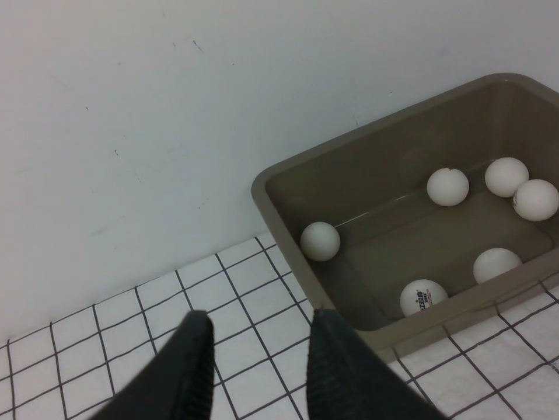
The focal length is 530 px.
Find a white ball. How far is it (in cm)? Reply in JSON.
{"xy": [448, 180], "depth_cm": 53.6}
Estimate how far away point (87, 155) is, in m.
0.469
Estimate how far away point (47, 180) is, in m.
0.472
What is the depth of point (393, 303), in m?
0.491
